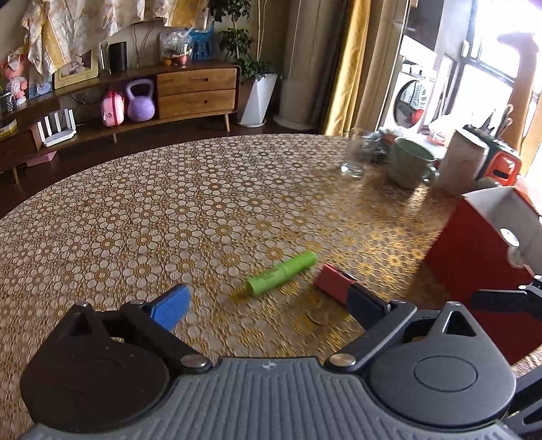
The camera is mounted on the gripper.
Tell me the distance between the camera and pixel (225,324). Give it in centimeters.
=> The scene depth at pixel (225,324) is 21.0 centimetres.
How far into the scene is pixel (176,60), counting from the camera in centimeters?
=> From the viewpoint of this photo, pixel (176,60) is 122.6 centimetres away.
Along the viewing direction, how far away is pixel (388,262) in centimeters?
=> Judging by eye, pixel (388,262) is 28.5 centimetres from the camera.
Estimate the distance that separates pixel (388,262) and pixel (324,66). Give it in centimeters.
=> A string stretched from pixel (388,262) to pixel (324,66) would measure 160.8 centimetres.
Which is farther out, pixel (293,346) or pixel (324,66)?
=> Between pixel (293,346) and pixel (324,66), the one lying at greater depth is pixel (324,66).
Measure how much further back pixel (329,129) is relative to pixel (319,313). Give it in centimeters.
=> Measured from the camera, pixel (329,129) sits behind pixel (319,313) by 137.1 centimetres.
